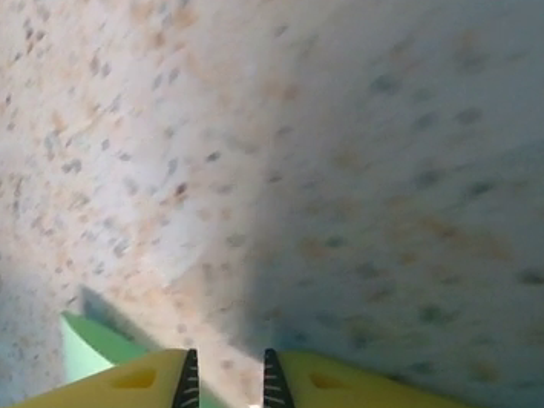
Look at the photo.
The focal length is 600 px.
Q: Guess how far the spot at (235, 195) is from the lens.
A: ~9.2 centimetres.
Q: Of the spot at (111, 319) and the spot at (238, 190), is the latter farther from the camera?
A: No.
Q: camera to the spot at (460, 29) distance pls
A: ~6.3 centimetres.
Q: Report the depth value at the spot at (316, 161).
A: ~8.0 centimetres.
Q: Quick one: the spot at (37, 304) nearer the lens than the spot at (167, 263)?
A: No.
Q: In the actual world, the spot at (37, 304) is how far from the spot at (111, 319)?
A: ~3.3 centimetres.
